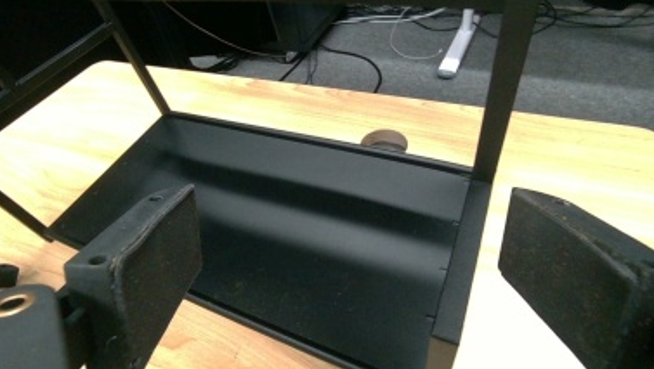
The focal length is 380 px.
Q: The spot at pixel [595, 78] — depth in inches? Digits only.
A: 57.4
Q: Is the spot at pixel [304, 132] or is the spot at pixel [117, 78] the farther one from the camera?
A: spot at pixel [117, 78]
Q: In three-dimensional space, how far apart are the spot at pixel [578, 274] and the upright leg near [505, 82] in inches? Digits only.
A: 3.2
Q: How do the upright leg near [505, 82] and the spot at pixel [538, 71] compare, which is closer to the camera?
A: upright leg near [505, 82]
Q: Distance of the spot at pixel [304, 132] relative to the spot at pixel [98, 260] in inches? Digits only.
A: 14.0
